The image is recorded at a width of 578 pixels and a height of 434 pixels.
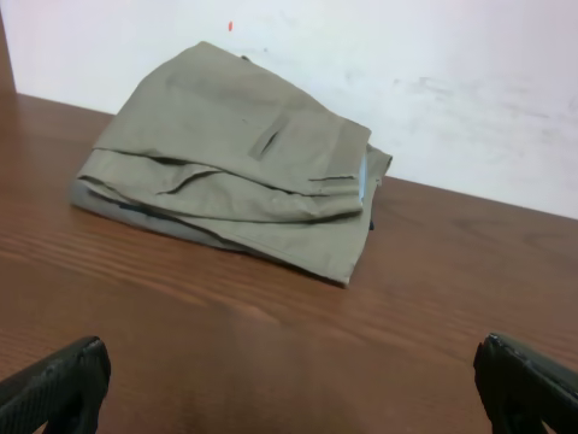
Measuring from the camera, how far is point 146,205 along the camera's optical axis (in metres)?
0.37

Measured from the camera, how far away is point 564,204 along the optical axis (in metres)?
0.58

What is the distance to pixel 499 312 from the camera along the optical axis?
380 millimetres

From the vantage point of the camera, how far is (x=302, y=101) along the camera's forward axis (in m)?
0.49

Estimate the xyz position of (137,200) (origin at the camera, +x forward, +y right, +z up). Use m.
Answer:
(0.367, -0.141, 0.015)

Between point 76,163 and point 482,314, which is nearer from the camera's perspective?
point 482,314

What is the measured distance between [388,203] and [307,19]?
26.5 centimetres

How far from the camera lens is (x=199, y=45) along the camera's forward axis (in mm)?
484

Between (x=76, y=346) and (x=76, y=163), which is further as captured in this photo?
(x=76, y=163)

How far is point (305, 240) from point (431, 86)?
30.9 centimetres

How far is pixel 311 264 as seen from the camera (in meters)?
0.36

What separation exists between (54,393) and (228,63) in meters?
0.46

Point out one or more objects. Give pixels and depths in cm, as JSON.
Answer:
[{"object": "white wall", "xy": [448, 72], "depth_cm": 51.5}]

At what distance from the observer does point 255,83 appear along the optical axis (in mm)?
476

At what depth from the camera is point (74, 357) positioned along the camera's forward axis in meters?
0.08

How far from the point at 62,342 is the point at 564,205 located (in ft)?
2.18

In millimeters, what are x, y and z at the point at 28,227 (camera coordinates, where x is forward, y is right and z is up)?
(372, -248, -10)

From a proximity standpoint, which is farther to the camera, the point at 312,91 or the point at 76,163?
the point at 312,91
